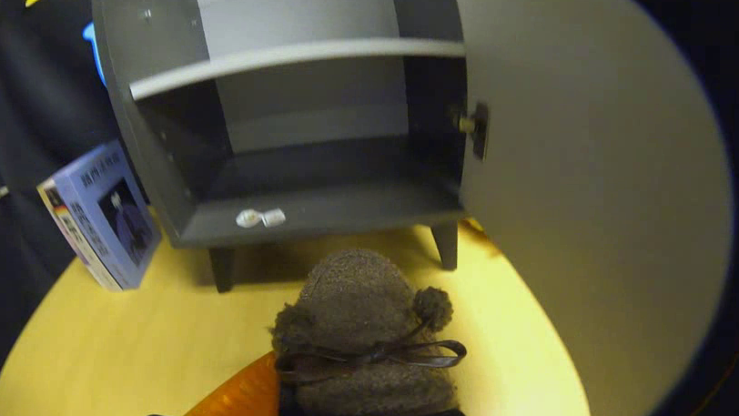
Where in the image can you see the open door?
(589, 186)

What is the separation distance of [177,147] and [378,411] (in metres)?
0.36

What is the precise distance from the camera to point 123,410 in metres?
0.16

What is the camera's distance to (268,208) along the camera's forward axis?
1.041 feet

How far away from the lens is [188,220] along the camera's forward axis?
0.30m

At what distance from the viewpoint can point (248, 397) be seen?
0.08m

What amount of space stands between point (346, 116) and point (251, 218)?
0.32 meters

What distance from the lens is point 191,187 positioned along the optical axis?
32.2 cm

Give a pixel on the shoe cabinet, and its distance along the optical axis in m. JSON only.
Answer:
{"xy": [298, 67], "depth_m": 0.461}

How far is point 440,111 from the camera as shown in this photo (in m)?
0.36

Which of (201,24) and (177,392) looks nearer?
(177,392)

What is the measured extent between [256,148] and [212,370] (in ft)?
1.45

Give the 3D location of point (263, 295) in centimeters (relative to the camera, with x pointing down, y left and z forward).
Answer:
(12.5, 12.8, 33.8)

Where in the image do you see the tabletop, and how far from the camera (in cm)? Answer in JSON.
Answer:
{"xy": [125, 359], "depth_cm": 22.7}

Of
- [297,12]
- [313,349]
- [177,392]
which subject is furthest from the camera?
[297,12]

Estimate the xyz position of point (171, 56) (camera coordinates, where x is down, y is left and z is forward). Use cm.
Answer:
(-24.3, 24.6, 28.5)

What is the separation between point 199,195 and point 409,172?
279 mm

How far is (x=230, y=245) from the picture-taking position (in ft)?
0.89

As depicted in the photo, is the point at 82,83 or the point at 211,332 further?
the point at 82,83

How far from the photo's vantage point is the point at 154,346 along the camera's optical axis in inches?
9.97
